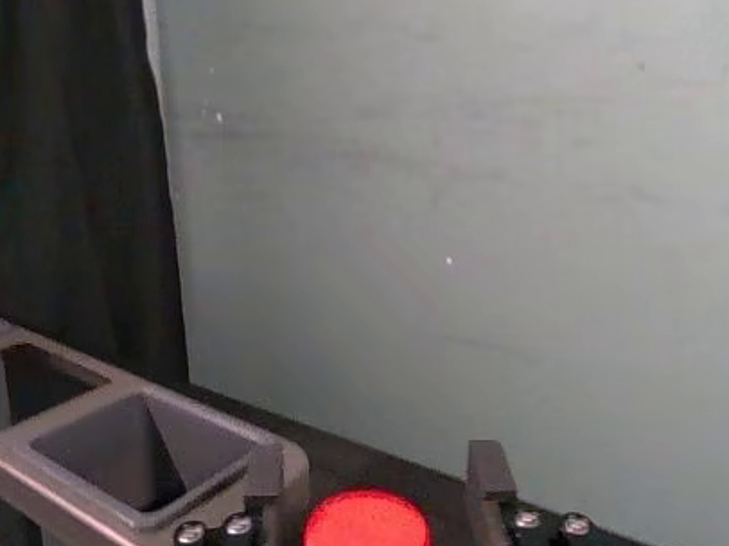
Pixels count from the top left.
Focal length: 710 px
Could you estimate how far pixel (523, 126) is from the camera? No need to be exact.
0.68 m

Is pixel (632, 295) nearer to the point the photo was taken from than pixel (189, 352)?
Yes

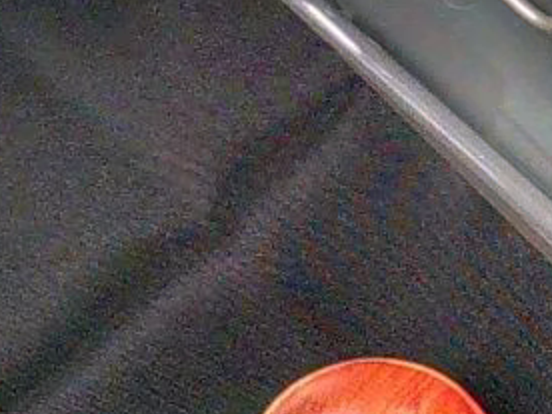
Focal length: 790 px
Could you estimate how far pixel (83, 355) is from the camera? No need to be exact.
0.21 m

